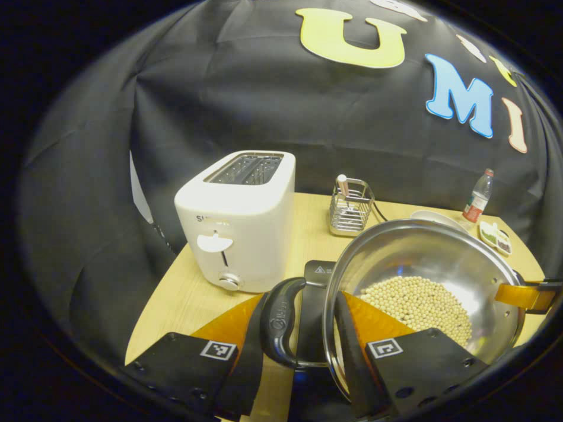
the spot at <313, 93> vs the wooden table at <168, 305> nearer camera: The wooden table at <168, 305>
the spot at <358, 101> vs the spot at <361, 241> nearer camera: The spot at <361, 241>
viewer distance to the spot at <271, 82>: 39 centimetres
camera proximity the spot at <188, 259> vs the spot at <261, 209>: The spot at <261, 209>
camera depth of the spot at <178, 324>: 21 centimetres
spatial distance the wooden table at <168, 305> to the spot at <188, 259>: 12 centimetres
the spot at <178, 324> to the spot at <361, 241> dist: 29 centimetres
